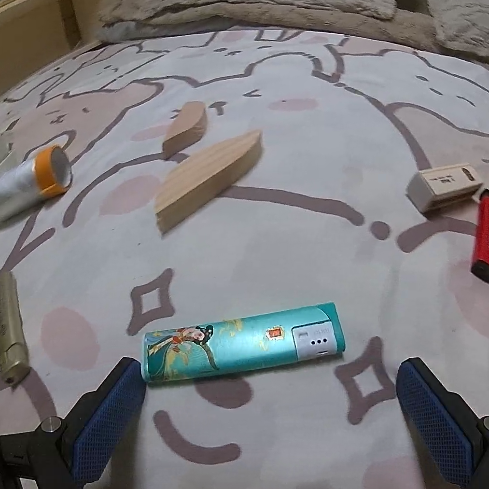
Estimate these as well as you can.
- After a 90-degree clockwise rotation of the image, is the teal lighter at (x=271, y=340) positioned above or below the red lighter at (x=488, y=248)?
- Above
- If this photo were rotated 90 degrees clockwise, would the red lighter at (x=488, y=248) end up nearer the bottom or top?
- Bottom
